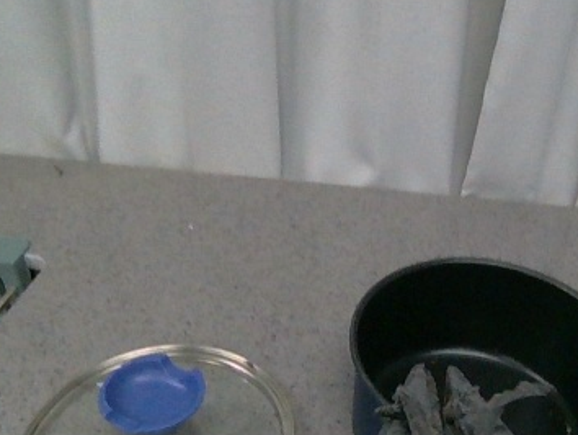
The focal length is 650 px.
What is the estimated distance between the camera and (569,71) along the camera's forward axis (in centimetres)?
61.6

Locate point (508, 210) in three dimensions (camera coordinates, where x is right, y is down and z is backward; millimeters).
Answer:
(235, -8, -679)

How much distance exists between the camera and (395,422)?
8.2 centimetres

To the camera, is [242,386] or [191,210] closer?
[242,386]

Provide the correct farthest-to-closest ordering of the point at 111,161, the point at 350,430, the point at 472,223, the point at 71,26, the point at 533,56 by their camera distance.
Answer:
the point at 111,161 → the point at 71,26 → the point at 472,223 → the point at 533,56 → the point at 350,430

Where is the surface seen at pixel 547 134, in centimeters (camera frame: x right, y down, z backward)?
(26.5, -8.5, -65.0)

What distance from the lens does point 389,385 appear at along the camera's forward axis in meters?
0.45

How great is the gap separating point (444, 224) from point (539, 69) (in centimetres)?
17.4

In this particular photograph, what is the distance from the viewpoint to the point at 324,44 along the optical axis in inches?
25.82

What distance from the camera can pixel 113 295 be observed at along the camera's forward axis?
22.07 inches

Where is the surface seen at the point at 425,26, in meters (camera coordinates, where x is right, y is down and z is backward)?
(0.127, -0.176, -0.608)

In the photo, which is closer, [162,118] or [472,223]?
[472,223]

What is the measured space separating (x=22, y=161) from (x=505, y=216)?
0.54m

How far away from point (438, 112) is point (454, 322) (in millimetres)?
261

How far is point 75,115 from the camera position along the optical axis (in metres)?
0.76

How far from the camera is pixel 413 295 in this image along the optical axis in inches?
17.53

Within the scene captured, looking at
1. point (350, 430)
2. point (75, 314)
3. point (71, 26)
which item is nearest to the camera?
point (350, 430)

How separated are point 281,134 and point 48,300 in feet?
0.96

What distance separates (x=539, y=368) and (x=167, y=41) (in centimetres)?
46.9

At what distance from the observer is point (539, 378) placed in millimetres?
447

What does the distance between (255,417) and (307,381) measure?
5.0 centimetres

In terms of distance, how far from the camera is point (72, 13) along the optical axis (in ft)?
2.28

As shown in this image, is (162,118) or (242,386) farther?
(162,118)
